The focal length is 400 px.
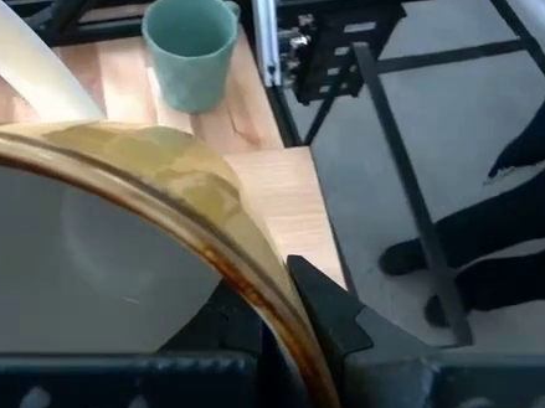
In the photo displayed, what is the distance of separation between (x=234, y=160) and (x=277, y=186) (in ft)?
0.163

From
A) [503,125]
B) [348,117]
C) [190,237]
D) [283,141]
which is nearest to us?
[190,237]

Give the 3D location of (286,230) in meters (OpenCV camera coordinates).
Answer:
(0.012, 0.024, 0.370)

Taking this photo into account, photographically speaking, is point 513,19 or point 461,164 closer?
point 461,164

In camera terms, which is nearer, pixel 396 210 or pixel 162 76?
pixel 162 76

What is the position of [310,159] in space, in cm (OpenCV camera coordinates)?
(3.7, -4.4, 40.4)

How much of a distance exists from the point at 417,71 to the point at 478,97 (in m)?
0.263

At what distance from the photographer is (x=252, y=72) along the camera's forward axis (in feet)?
1.620

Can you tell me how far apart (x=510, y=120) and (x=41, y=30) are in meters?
1.713

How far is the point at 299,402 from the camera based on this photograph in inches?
2.74

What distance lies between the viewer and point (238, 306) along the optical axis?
0.073m

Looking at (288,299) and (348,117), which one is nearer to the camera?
(288,299)

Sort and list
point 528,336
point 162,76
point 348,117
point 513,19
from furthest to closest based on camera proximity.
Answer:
point 513,19 → point 348,117 → point 528,336 → point 162,76

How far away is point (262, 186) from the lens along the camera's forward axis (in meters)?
0.384

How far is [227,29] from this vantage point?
39.5 centimetres

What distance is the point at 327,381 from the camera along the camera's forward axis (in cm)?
6.7

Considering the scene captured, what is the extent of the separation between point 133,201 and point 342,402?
4.5cm

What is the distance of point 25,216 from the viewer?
0.380ft

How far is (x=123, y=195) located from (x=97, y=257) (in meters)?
0.077

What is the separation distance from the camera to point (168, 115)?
0.452m

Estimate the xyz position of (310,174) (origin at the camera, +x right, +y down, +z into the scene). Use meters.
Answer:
(0.037, -0.029, 0.397)

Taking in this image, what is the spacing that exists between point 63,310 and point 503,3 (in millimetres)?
2438

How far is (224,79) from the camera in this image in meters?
0.415
